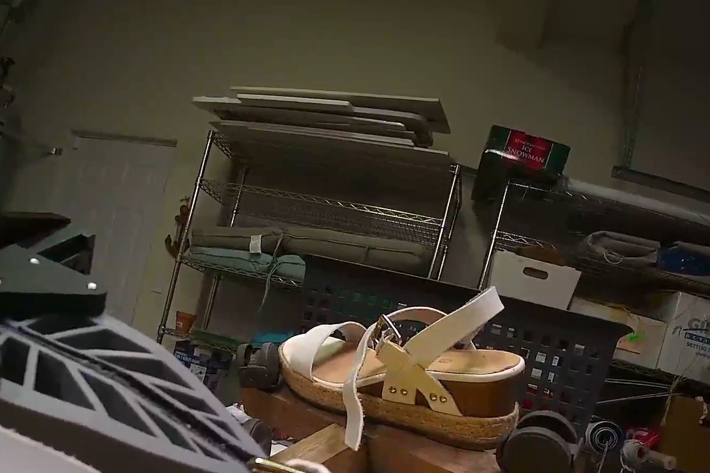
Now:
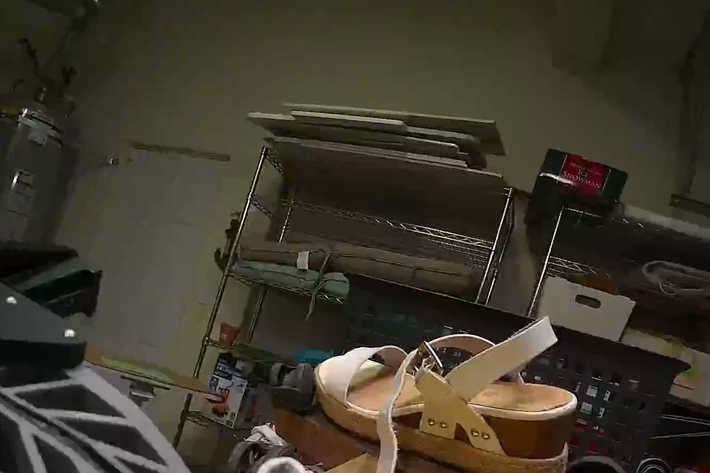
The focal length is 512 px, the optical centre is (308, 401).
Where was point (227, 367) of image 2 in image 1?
[185, 355]
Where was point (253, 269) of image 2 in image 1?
[206, 255]
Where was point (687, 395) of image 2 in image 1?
[633, 359]
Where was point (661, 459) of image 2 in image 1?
[611, 421]
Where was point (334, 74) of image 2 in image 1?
[278, 55]
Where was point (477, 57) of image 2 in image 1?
[420, 36]
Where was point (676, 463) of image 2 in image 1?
[627, 425]
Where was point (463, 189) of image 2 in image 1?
[411, 168]
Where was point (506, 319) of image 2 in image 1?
[458, 292]
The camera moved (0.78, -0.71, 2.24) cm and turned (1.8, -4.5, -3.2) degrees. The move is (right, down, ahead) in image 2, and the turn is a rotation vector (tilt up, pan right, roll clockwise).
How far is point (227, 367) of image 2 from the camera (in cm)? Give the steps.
Match in image 1: (185, 355)
Lens distortion: small
Corrected for the turn = (185, 355) rotated by (-1.8, 4.5, 3.2) degrees = (229, 366)
Shift in x = 229 - 227 = 2 px, too small to triangulate
Estimated depth ~ 259.9 cm
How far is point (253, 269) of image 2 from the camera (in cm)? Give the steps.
Match in image 1: (206, 255)
Lens distortion: small
Corrected for the turn = (206, 255) rotated by (-1.8, 4.5, 3.2) degrees = (256, 270)
Shift in x = 256 - 253 = 3 px, too small to triangulate
Estimated depth ~ 264.3 cm
